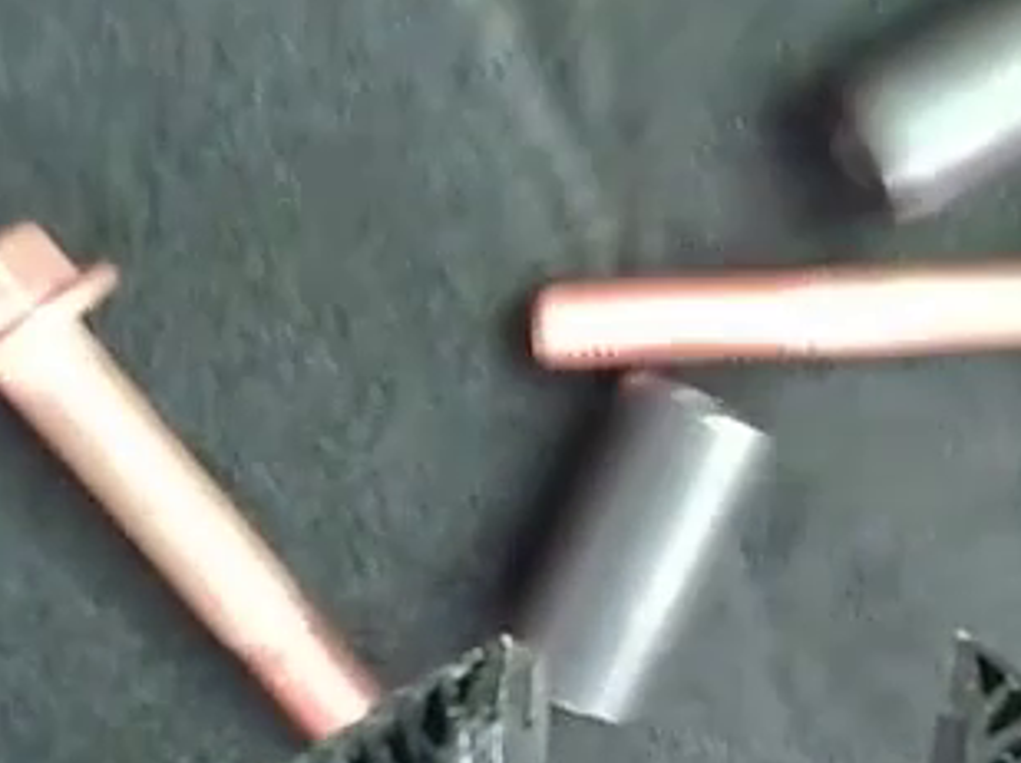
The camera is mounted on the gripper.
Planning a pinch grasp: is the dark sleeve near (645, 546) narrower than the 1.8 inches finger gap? yes
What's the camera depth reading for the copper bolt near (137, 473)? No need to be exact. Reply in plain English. The z-distance from the camera to the copper bolt near (137, 473) is 7 inches.
